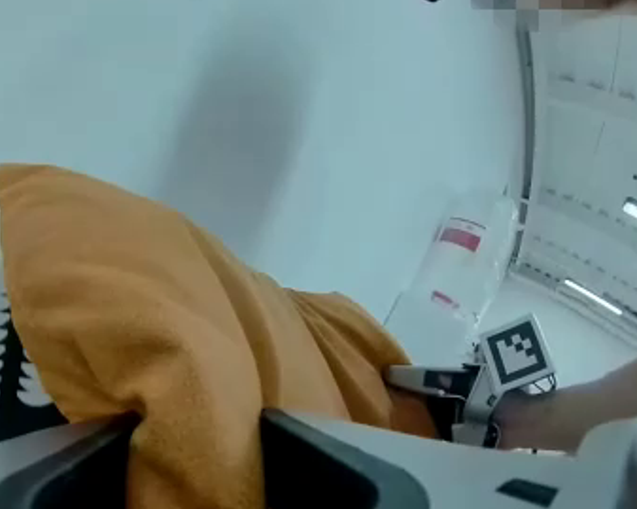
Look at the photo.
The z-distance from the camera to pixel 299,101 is 47 cm.
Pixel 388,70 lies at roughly 65 cm from the camera.
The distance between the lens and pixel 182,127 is 33 cm.
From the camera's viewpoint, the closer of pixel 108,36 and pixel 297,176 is pixel 108,36.
